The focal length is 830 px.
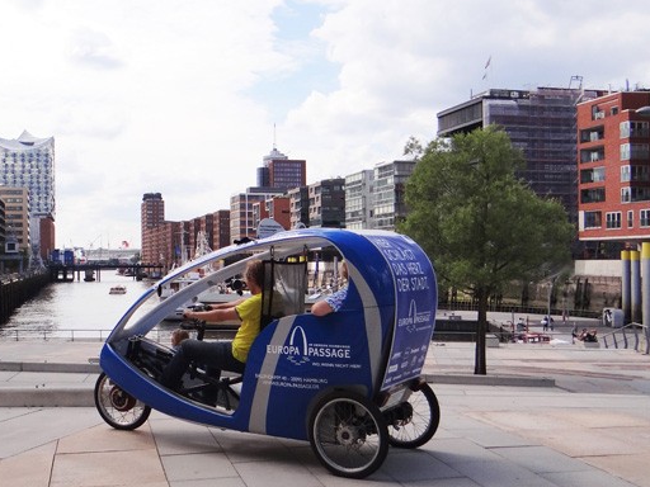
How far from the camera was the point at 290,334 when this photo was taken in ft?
22.8

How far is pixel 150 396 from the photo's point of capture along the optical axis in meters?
7.71

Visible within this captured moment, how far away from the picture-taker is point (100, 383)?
8.42 metres

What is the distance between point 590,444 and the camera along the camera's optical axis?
8.28 metres

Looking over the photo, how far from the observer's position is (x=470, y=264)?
2678 centimetres

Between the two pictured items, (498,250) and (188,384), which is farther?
(498,250)

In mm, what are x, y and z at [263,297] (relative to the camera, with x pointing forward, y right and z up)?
(7236, -537, -468)

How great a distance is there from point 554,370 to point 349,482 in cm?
1950

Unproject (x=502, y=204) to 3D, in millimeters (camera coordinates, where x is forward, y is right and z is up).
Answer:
(26931, 5565, 1234)

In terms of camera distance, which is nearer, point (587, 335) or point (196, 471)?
point (196, 471)

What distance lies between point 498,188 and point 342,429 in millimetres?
21216

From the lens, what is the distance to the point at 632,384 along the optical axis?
21.1 m

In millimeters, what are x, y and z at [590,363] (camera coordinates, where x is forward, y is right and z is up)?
(28600, 8738, -3949)

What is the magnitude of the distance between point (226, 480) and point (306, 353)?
3.93ft

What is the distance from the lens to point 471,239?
27.1 metres

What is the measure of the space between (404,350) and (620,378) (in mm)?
17569

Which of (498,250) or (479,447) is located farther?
(498,250)

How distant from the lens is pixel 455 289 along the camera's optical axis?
2858 centimetres

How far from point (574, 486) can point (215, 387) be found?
309 centimetres

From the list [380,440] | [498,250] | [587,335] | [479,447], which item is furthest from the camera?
[587,335]

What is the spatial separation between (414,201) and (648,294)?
26.2m

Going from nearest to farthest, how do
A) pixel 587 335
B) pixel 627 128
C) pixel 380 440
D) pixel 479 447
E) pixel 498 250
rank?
pixel 380 440
pixel 479 447
pixel 498 250
pixel 587 335
pixel 627 128

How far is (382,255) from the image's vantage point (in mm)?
6833
